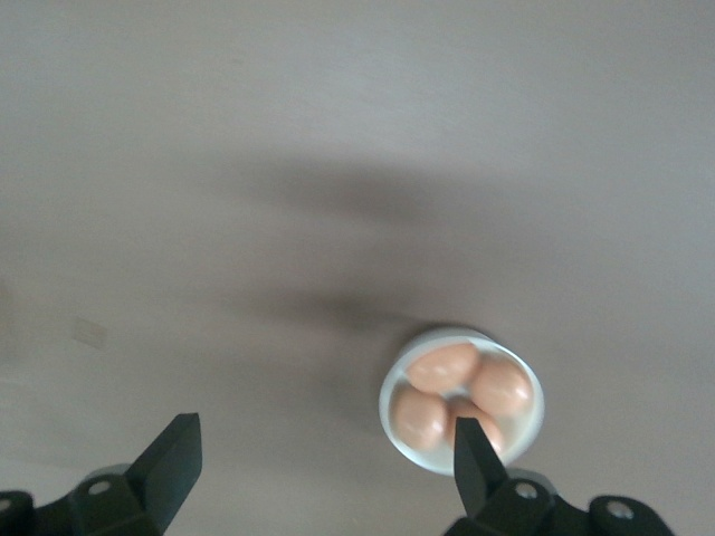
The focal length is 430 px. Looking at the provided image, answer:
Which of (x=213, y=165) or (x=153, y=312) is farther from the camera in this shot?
(x=153, y=312)

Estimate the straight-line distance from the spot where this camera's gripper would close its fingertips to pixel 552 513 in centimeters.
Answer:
8.5

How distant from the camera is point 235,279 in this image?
1.163 ft

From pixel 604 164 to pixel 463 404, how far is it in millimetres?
211

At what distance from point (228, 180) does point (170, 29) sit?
0.111m

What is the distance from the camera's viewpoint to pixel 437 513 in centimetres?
40.9

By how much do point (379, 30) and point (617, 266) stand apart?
0.830ft

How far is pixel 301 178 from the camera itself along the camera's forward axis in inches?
13.00

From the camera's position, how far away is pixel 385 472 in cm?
39.9

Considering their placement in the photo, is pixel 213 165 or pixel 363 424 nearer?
pixel 213 165

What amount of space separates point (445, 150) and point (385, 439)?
0.835ft

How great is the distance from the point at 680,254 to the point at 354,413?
0.294 meters

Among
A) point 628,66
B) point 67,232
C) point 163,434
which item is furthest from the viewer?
point 67,232

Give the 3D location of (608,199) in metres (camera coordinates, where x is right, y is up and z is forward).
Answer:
(0.187, 0.053, 0.324)

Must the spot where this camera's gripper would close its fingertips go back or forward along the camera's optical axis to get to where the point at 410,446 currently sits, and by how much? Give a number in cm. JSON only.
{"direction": "forward", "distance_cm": 17.0}

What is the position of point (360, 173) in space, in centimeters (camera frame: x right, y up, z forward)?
(0.0, 7.3, 32.7)

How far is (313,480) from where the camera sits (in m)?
0.405

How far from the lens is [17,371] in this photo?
387 millimetres

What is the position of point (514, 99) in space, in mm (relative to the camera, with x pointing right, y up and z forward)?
(110, 122, 308)

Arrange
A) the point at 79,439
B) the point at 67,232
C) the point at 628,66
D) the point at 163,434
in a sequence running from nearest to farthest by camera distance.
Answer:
the point at 163,434, the point at 628,66, the point at 67,232, the point at 79,439

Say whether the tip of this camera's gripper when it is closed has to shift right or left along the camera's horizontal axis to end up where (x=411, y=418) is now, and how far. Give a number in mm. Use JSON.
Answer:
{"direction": "right", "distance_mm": 50}

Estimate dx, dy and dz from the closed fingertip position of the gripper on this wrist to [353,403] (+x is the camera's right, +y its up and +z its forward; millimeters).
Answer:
(5, -58, 217)

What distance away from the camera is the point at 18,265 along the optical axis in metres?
0.360

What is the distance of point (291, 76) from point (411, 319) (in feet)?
0.683

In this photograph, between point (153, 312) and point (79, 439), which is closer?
point (153, 312)

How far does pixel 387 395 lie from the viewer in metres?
0.336

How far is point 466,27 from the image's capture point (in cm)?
29.7
